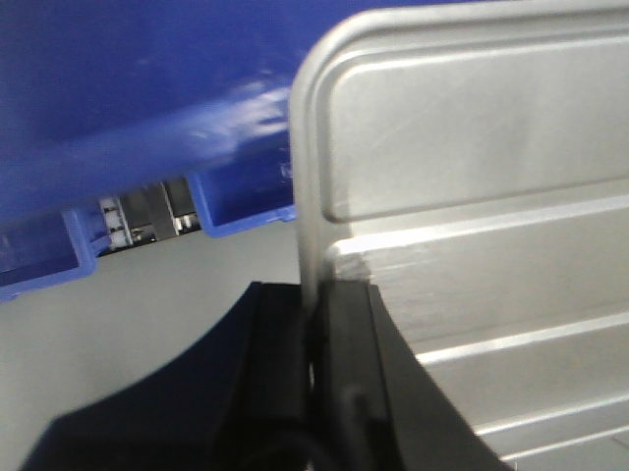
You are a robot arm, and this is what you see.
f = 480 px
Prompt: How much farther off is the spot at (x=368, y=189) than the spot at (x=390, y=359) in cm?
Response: 4

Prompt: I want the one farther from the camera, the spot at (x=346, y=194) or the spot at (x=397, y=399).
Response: spot at (x=346, y=194)

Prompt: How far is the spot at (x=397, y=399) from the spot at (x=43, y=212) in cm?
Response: 11

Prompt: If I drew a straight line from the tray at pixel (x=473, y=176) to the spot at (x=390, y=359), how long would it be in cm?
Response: 6

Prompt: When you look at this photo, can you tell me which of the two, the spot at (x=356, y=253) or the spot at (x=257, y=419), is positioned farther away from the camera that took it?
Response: spot at (x=356, y=253)

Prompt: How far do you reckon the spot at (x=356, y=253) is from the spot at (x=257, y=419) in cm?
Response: 6

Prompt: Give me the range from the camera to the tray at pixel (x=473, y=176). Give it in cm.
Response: 12

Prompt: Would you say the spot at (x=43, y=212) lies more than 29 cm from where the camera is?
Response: no

